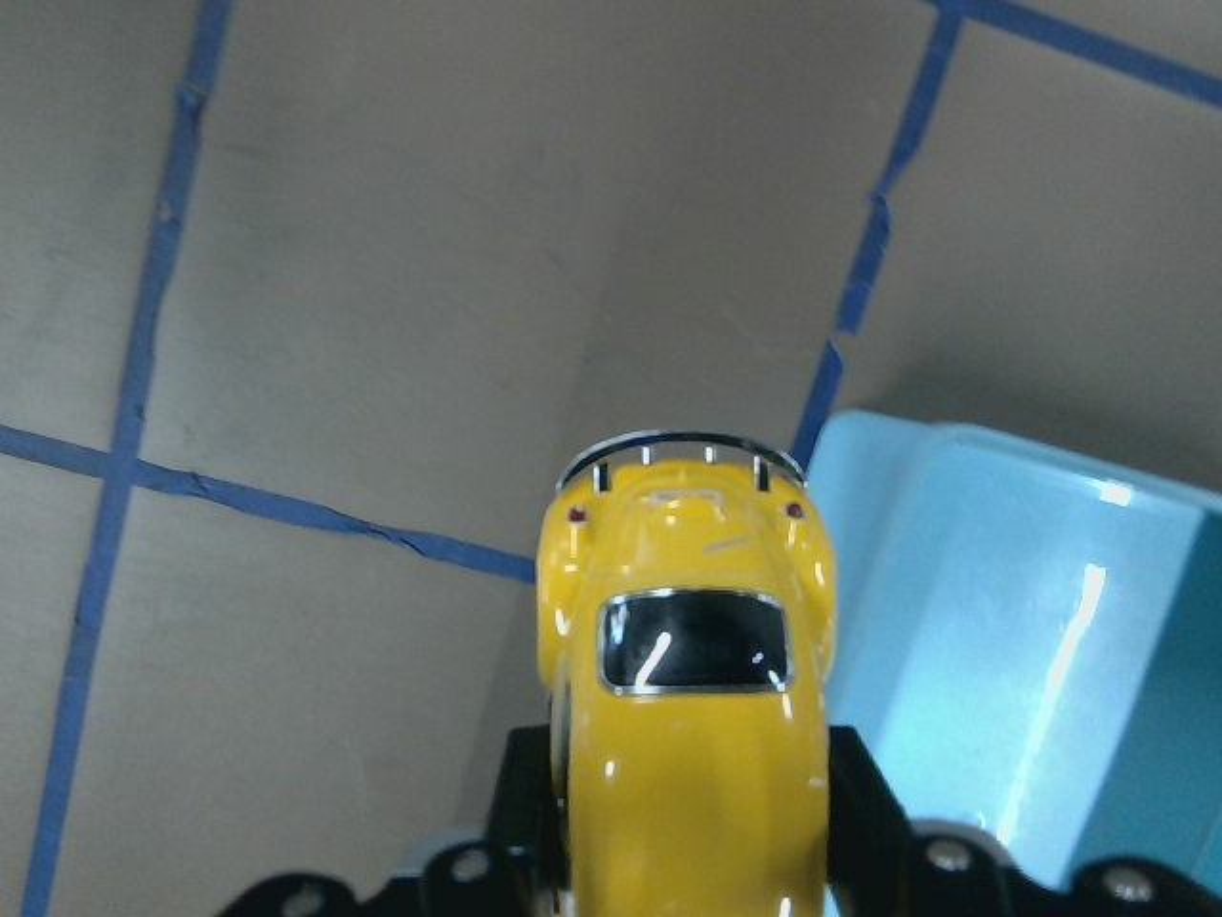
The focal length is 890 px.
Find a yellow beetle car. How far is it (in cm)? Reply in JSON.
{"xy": [690, 568], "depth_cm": 12.7}
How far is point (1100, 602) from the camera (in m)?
0.350
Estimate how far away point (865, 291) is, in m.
0.321
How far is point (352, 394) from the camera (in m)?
0.318
